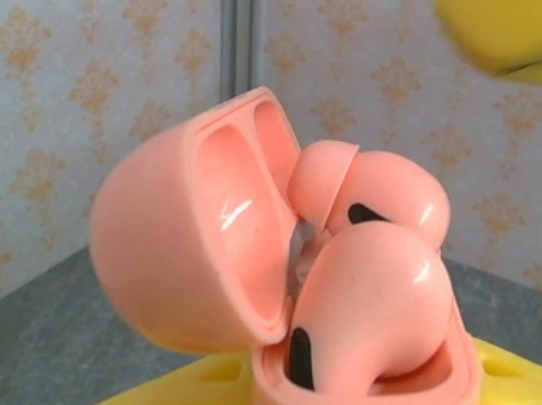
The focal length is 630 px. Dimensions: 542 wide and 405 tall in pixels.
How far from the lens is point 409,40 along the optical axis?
649 millimetres

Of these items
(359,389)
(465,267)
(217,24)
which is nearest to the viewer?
(359,389)

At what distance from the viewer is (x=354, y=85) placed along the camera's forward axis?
0.708 metres

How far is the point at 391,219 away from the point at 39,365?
0.512 meters

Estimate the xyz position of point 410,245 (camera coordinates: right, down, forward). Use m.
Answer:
(0.014, 0.004, 0.061)

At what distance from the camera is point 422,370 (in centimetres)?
6.2

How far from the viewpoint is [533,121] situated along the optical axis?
0.614m

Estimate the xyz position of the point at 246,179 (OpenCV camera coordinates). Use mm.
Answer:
(-2, -3, 71)

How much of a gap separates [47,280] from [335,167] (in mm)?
588

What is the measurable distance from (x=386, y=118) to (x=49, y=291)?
385mm

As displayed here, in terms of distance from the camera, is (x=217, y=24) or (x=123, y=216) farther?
(x=217, y=24)

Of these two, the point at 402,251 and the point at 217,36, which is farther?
the point at 217,36

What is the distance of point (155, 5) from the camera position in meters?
0.638

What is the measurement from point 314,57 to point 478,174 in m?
0.229

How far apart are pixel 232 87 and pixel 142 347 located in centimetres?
35.1

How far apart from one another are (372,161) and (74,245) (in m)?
0.616

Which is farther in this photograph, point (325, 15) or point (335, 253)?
point (325, 15)

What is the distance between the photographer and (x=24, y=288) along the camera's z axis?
0.613 metres

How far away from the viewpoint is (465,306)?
1.970 feet

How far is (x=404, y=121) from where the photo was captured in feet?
2.275

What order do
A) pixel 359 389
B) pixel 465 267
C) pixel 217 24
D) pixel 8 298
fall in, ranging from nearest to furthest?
pixel 359 389 → pixel 8 298 → pixel 465 267 → pixel 217 24

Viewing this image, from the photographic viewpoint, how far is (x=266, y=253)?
0.220 ft

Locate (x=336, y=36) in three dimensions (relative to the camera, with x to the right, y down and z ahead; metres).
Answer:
(0.074, -0.186, 0.692)
